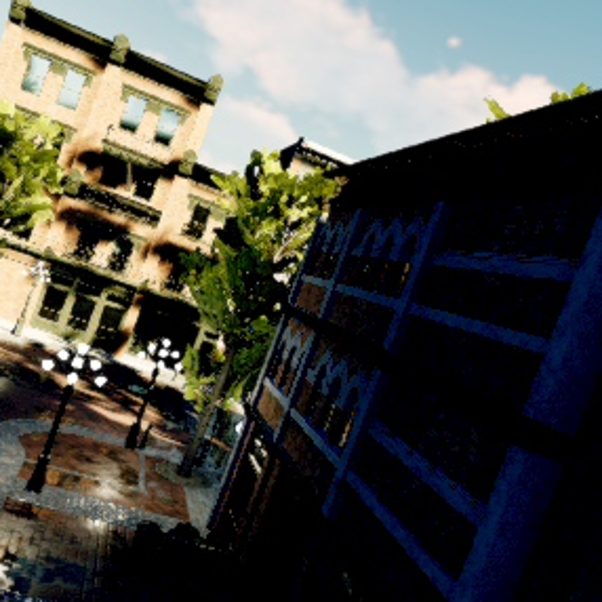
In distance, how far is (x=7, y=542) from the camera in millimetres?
13079

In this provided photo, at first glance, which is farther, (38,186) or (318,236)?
(38,186)

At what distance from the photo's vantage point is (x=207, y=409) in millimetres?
20554

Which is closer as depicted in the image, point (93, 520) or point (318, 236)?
point (93, 520)

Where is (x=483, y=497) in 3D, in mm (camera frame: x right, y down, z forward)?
(1965, 2146, 7368)

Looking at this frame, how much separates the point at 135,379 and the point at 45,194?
10.6 meters

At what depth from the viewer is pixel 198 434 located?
2058 cm

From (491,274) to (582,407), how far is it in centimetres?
245

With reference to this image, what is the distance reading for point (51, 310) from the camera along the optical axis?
113 ft

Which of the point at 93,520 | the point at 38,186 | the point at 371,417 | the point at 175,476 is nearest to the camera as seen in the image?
the point at 371,417

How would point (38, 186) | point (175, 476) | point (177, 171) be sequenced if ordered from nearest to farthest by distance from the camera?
point (175, 476) < point (38, 186) < point (177, 171)

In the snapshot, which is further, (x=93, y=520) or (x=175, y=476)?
(x=175, y=476)

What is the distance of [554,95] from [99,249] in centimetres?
2254

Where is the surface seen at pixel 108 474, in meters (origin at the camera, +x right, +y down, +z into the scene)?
(-5.39, 4.85, 18.52)

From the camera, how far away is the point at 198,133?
35182mm

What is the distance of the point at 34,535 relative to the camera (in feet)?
45.0

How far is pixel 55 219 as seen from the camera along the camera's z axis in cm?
3387

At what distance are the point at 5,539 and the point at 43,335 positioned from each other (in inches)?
862

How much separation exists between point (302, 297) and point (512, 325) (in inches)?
364

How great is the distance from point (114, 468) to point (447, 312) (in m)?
13.1

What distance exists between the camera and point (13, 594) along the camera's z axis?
1142 cm

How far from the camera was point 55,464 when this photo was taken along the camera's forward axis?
17.9 meters

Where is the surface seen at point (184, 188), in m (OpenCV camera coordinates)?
(-6.20, -5.89, 35.28)
